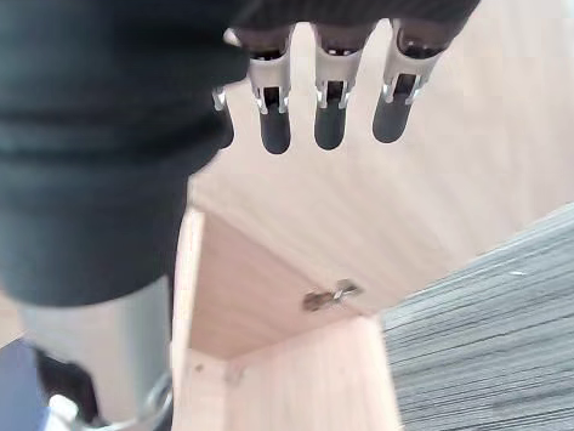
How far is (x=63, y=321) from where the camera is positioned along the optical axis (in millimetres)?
63

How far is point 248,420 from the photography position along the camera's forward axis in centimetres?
58.5

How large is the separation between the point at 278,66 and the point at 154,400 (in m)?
0.120

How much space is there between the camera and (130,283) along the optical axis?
0.066 m

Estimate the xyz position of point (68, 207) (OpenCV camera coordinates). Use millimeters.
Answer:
(-32, -1, 54)

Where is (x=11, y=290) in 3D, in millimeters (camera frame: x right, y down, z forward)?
(-48, 13, 62)

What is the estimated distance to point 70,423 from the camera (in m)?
0.074

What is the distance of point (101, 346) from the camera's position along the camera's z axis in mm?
67

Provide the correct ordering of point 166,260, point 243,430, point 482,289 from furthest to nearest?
point 482,289
point 243,430
point 166,260

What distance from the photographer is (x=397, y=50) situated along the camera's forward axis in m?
0.136

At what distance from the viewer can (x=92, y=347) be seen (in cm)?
6.7

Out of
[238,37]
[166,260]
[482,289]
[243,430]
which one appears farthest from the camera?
[482,289]

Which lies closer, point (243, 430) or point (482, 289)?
point (243, 430)

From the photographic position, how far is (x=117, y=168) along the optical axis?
5.5 centimetres

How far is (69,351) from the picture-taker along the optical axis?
0.066 metres

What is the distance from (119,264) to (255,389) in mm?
617

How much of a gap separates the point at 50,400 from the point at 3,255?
3.5 centimetres

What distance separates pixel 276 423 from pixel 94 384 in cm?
56.8

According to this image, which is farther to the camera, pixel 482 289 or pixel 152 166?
pixel 482 289

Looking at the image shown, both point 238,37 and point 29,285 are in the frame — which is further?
point 238,37

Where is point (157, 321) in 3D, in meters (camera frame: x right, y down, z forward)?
(-0.026, 0.021, 0.073)

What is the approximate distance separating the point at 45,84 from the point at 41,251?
0.084ft
